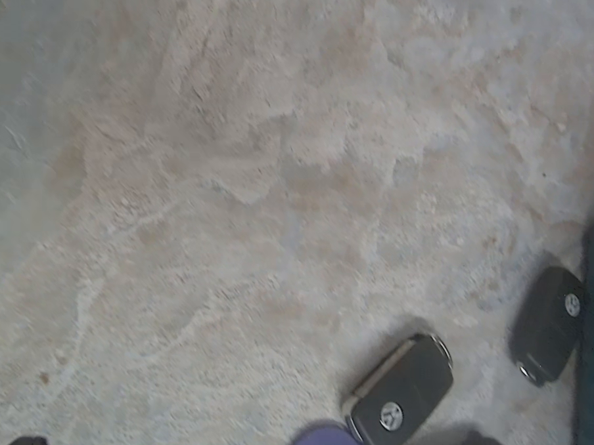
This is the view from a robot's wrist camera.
Q1. the car key at (398, 395), width
A1. approx. 3.5 centimetres

Q2. Along its longest axis, how long is the car key at (398, 395)?
A2. approx. 6.6 centimetres

Q3. depth from camera for the car key at (398, 395)
A3. approx. 22.3 centimetres

